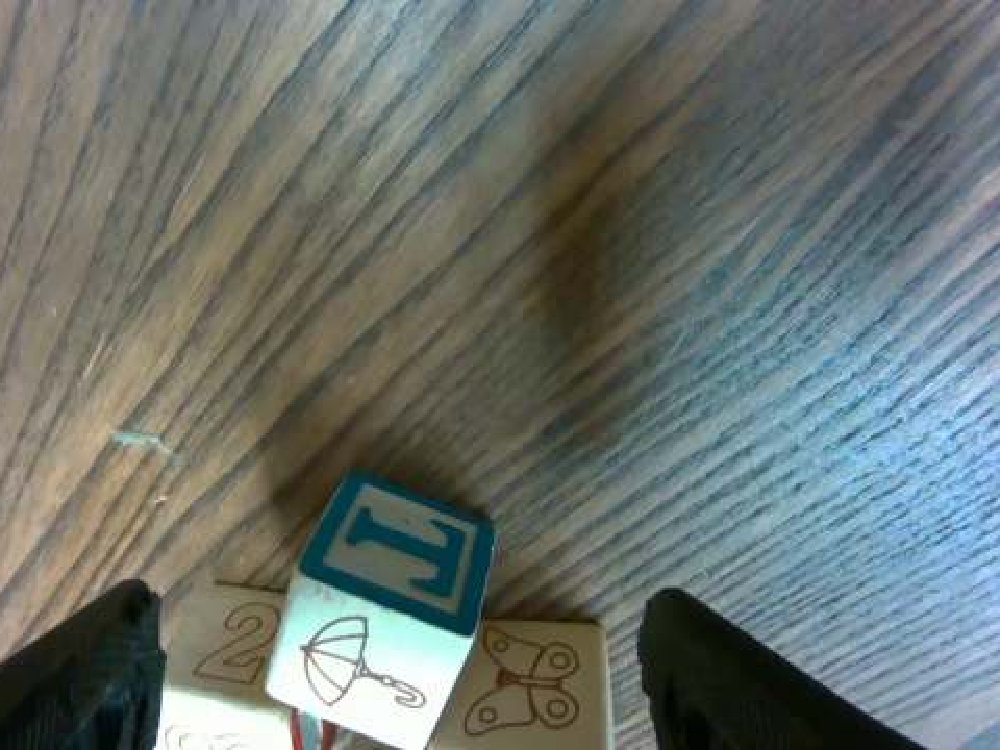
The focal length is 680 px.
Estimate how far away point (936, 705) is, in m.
0.12
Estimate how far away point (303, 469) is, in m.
0.13
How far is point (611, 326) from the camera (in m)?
0.11
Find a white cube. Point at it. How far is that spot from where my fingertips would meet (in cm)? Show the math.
Where the fingertips would meet: at (415, 620), depth: about 9.5 cm
White cube: at (378, 626), depth: about 10.4 cm
Ahead = object depth - fingertip depth = 10.4 - 9.5 = 0.9 cm
Right of the fingertips: about -0.6 cm
Down from the fingertips: about 0.4 cm
Distance = sqrt(ahead^2 + right^2 + down^2) = sqrt(0.9^2 + (-0.6)^2 + 0.4^2) = 1.2 cm
